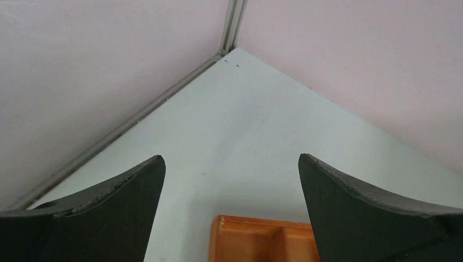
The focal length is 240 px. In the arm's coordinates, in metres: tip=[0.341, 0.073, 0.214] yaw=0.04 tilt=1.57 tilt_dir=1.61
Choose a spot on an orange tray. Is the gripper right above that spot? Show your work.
Orange tray: pixel (248, 239)
Where the gripper would land: (196, 243)
Gap right in the picture ≈ 0.069 m
Gap up in the picture ≈ 0.008 m
Picture right, in the arm's axes = (cos(yaw), sin(yaw)) = (cos(0.04), sin(0.04)) = (0.999, 0.040)
Picture up, in the arm's axes = (-sin(yaw), cos(yaw)) = (-0.040, 0.999)
Move = gap right * picture right + gap up * picture up = 0.069 * (0.999, 0.040) + 0.008 * (-0.040, 0.999) = (0.069, 0.011) m
Target = tip + move = (0.341, 0.073) + (0.069, 0.011) = (0.410, 0.084) m
Length of the move = sqrt(0.069^2 + 0.011^2) = 0.070 m
Lined up (within 0.02 m)? 0.070 >= 0.02, so no
